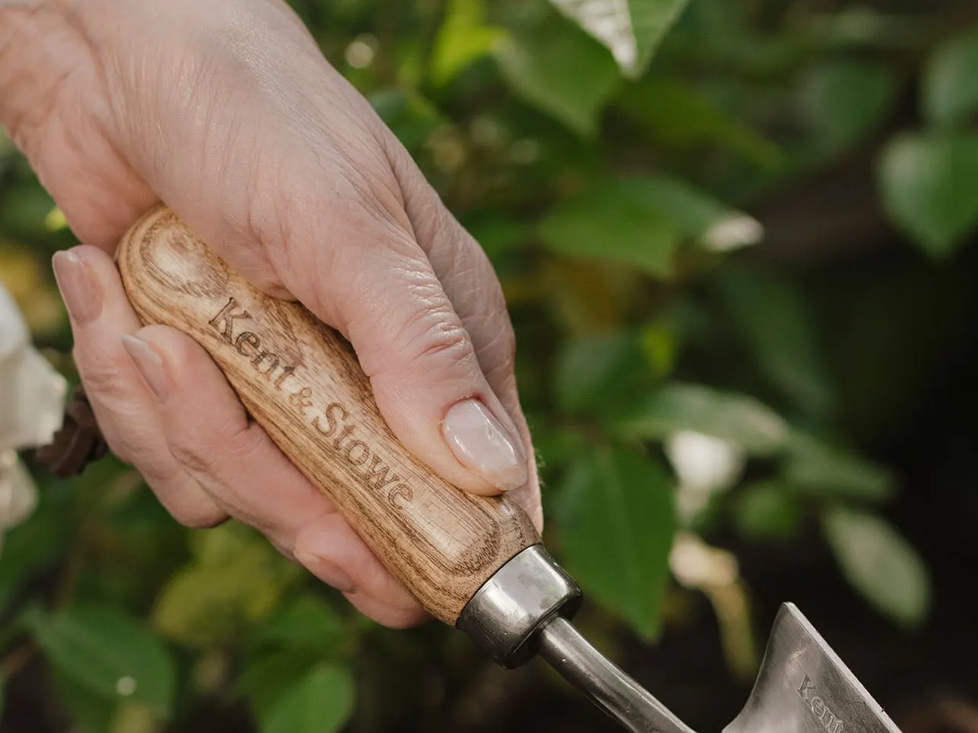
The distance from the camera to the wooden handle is 49.2 cm.
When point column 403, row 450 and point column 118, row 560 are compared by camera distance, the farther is point column 118, row 560.
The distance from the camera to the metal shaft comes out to 50.7 cm.
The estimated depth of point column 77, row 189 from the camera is 54.0 cm.
